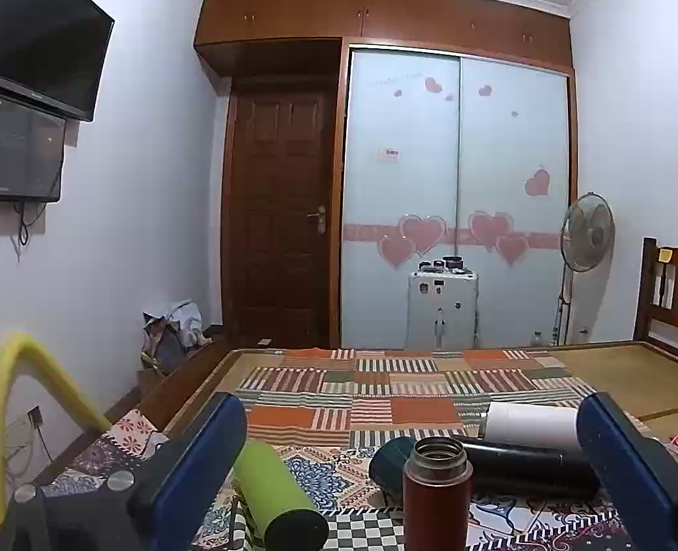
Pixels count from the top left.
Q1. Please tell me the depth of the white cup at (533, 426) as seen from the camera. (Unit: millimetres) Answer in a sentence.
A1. The white cup at (533, 426) has a depth from the camera of 426 millimetres.

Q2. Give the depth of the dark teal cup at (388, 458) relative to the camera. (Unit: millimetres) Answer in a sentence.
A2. The dark teal cup at (388, 458) sits 405 millimetres from the camera.

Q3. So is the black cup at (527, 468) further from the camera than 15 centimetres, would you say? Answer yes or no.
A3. yes

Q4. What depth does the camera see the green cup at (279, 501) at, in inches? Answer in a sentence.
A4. The green cup at (279, 501) lies at roughly 12.9 inches from the camera.

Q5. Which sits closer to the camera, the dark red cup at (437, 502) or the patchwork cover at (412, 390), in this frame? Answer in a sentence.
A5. The nearer to the camera, of the dark red cup at (437, 502) and the patchwork cover at (412, 390), is the dark red cup.

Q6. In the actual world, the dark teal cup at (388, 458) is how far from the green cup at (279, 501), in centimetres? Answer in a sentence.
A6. The dark teal cup at (388, 458) and the green cup at (279, 501) are 13.6 centimetres apart.

